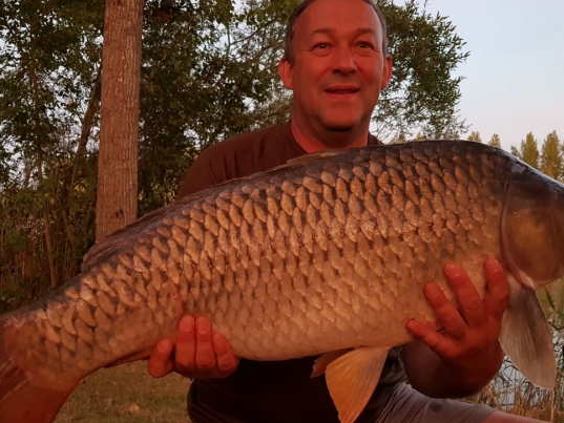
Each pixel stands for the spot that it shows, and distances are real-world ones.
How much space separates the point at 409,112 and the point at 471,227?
1005 cm

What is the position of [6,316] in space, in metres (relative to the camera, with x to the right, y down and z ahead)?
(-0.58, 0.22, 1.42)

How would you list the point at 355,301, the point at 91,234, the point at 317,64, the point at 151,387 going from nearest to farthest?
the point at 355,301
the point at 317,64
the point at 151,387
the point at 91,234

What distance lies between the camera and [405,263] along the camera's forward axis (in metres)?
1.42

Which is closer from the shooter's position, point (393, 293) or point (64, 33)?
point (393, 293)

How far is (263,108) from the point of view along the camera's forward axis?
9.91 metres

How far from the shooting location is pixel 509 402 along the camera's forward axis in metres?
4.49

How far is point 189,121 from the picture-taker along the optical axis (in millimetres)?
7475

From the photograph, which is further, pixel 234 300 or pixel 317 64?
pixel 317 64

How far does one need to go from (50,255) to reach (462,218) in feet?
21.0

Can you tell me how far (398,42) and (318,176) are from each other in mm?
9238

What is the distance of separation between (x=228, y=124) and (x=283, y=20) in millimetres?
2543

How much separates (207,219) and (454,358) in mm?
630

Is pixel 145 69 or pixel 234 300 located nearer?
pixel 234 300

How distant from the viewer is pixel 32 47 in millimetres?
7315

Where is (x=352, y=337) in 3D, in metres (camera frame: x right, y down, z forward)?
(0.15, 0.26, 1.43)

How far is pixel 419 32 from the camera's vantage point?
10.1 m

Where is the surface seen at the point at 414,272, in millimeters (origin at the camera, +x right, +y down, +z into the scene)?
(274, 126, 1420)

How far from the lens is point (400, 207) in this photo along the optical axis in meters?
1.43

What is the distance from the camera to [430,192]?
1.44m

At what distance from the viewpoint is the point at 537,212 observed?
146cm

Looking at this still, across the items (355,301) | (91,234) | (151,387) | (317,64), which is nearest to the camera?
(355,301)

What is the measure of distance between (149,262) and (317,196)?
375mm
